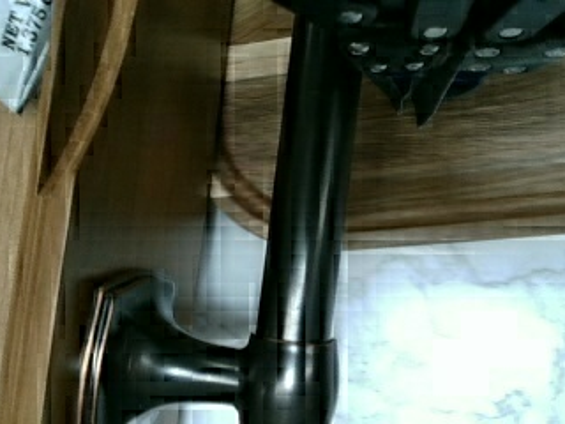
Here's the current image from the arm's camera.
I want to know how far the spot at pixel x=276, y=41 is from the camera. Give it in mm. 224
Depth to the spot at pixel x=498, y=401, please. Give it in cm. 21.5
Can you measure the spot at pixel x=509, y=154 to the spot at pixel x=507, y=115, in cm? 1.5
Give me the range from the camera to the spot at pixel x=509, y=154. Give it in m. 0.207
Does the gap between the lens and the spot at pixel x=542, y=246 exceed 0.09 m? Yep.
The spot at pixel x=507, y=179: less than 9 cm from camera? Nope.
